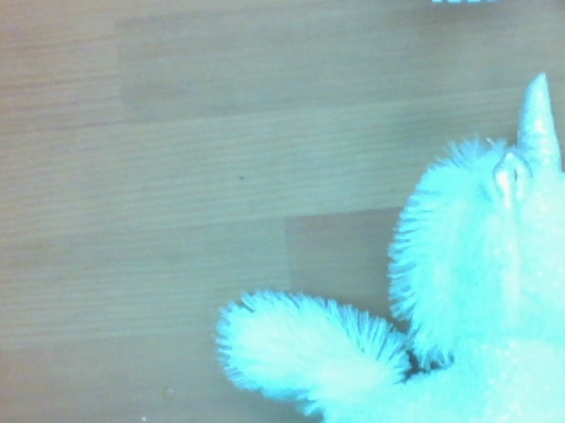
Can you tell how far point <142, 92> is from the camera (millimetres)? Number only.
477
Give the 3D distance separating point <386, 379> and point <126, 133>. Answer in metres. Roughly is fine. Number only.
0.17
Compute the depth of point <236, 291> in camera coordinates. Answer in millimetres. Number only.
463
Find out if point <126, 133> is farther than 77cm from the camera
No.
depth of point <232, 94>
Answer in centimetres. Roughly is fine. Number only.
47
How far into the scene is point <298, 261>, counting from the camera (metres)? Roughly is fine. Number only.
0.46
